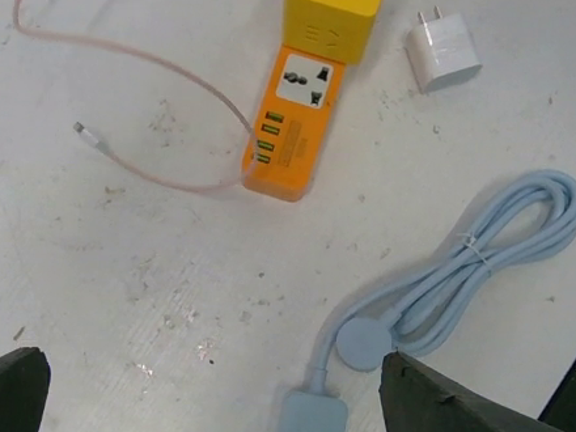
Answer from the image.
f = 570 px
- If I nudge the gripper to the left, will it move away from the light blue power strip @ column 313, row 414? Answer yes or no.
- Yes.
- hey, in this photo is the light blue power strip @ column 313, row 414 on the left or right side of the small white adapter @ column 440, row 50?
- Left.
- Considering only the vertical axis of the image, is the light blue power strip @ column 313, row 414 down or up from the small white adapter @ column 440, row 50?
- Down.
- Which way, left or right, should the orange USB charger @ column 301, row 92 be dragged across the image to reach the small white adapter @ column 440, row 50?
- Right.
